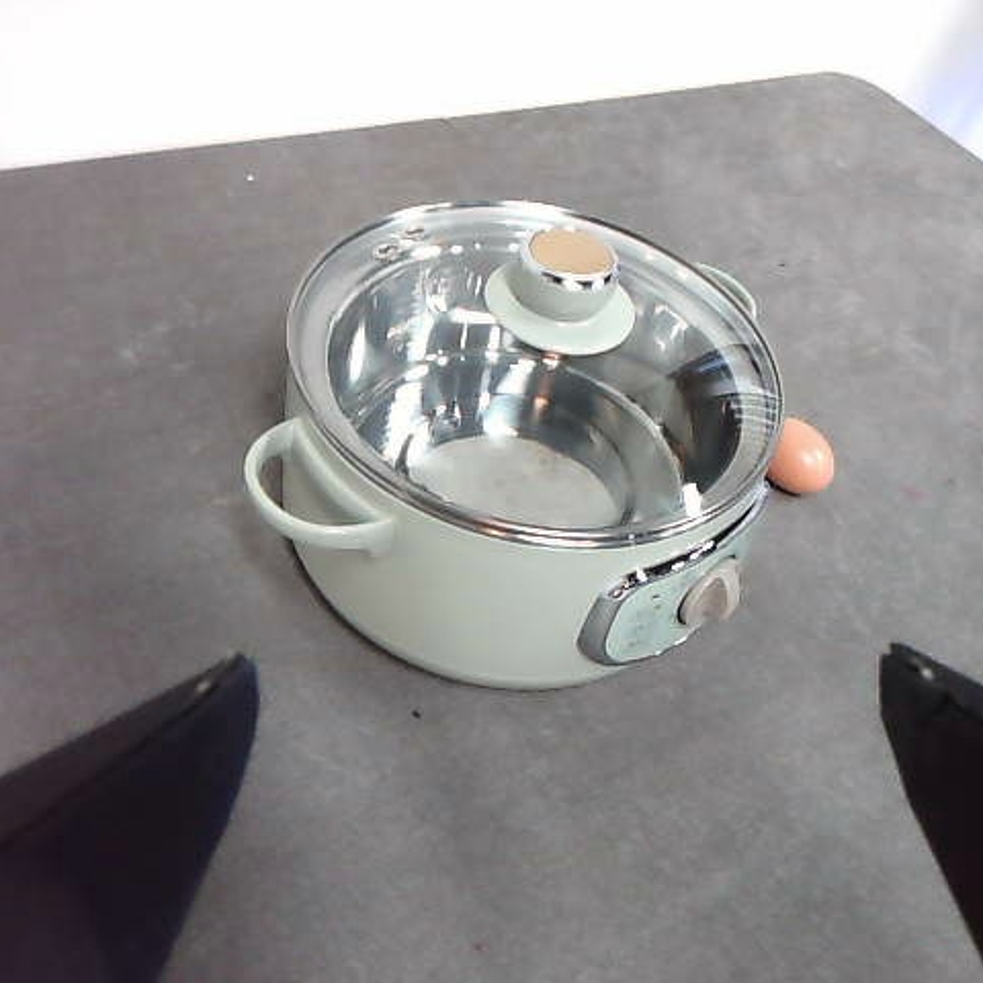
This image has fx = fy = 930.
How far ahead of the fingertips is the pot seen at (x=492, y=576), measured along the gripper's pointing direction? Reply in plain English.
About 23.4 centimeters.
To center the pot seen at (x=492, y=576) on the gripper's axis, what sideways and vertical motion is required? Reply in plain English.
Move 3.2 centimeters to the left and 9.6 centimeters down.
